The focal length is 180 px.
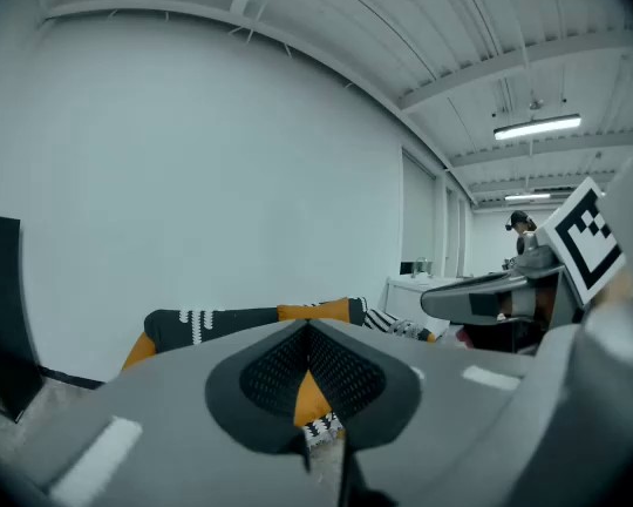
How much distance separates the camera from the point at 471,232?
460.5 cm

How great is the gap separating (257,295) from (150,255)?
63.8 centimetres

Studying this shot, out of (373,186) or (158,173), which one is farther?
(373,186)

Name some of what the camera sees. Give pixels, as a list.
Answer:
- flat cushion (310, 393)

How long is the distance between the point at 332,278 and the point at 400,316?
926 millimetres

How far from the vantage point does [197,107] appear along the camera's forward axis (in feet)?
2.397

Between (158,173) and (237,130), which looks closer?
(158,173)

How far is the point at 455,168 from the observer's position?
2.805 m

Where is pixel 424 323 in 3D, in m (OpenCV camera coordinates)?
(1.018, 0.673, 1.489)

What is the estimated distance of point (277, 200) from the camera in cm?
108.1

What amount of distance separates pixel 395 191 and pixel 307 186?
1179mm

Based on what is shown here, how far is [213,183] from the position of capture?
0.861 metres

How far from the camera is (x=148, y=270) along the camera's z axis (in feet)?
2.305

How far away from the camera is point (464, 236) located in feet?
13.008

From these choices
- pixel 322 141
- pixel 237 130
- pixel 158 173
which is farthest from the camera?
pixel 322 141

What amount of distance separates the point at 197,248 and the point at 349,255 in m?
1.112

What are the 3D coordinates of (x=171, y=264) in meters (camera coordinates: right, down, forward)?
(-0.754, 0.072, 0.773)

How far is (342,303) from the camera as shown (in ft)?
3.904
